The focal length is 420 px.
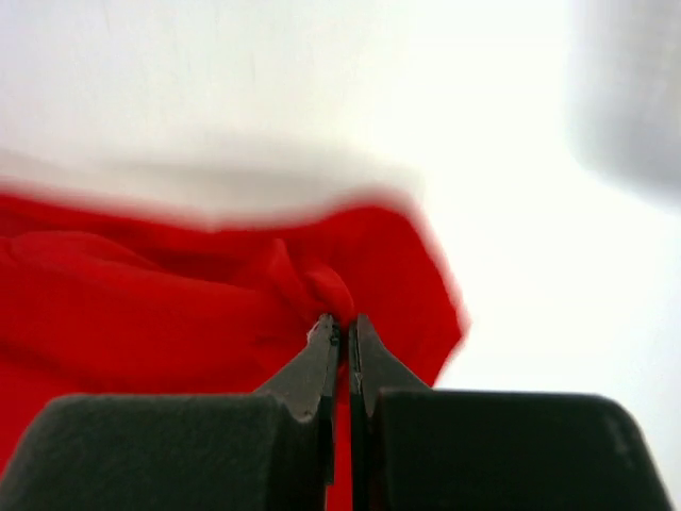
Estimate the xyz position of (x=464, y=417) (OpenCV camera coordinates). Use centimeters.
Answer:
(0.9, 1.3, 3.3)

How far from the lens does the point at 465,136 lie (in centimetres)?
25.5

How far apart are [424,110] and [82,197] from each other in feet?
0.789

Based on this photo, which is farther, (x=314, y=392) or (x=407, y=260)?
(x=407, y=260)

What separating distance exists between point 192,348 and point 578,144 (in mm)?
258

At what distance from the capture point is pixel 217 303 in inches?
9.03

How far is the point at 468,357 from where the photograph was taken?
0.271 m

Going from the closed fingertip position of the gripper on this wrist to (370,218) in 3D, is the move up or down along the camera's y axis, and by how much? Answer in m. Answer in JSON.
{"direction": "up", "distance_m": 0.048}

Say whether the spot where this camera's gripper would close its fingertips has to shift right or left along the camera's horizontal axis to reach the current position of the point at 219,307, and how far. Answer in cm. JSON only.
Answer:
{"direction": "left", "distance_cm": 6.7}

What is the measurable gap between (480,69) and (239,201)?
171mm

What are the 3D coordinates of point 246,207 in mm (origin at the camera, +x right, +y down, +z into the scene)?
(-66, -34, 277)

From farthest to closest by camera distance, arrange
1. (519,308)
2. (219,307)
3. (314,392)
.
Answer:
(519,308)
(219,307)
(314,392)

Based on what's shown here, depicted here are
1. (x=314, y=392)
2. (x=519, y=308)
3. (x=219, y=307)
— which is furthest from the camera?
(x=519, y=308)

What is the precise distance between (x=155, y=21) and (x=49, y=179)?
0.133 m

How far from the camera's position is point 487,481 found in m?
0.030

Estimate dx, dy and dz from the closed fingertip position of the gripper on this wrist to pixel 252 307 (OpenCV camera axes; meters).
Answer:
(-0.047, 0.003, 0.073)

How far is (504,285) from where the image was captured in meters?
0.263

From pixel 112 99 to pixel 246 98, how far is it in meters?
0.095

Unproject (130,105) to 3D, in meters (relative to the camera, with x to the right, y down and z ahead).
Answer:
(-0.146, -0.103, 0.280)

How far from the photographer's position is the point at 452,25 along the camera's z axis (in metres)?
0.249

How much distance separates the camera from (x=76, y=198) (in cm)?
29.1

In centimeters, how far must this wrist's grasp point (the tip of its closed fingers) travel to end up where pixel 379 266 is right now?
12.0

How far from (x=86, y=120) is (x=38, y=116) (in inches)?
1.44

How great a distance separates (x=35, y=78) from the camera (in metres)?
0.287

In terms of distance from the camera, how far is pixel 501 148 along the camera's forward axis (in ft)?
0.831

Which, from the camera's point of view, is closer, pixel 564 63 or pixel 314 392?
pixel 314 392
